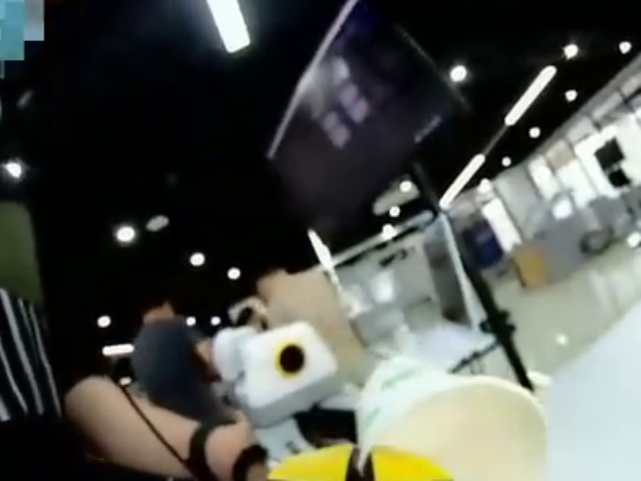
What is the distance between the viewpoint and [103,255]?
3.298 meters

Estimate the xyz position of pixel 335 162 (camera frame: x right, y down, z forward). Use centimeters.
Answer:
(3.3, -19.3, 83.6)

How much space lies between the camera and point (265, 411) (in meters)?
0.222

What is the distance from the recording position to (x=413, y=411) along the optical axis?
0.097 meters

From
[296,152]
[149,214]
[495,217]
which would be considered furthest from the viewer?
[495,217]

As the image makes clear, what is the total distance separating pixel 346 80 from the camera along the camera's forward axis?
68.6 cm

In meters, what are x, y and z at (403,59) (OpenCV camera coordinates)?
(0.139, -0.334, 0.555)

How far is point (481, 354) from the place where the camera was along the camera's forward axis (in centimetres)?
54.8

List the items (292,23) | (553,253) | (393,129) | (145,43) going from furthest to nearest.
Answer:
(553,253) → (292,23) → (145,43) → (393,129)

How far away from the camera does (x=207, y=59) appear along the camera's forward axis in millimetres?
2056

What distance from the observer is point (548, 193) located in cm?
499.8

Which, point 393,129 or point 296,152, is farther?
point 296,152

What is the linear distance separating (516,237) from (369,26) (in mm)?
5859

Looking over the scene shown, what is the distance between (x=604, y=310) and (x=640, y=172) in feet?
10.637

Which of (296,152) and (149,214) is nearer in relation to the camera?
(296,152)

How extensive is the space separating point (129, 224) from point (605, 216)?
660.1cm

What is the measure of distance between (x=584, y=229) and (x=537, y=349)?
2.949 metres

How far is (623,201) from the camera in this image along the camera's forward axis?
152.04 inches

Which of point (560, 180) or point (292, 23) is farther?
point (560, 180)

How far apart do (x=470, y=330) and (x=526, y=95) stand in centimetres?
458.8

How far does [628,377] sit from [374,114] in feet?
2.249

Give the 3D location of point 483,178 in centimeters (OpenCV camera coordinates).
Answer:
(296.2, -123.3, 584.6)

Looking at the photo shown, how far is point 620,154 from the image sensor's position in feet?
10.246
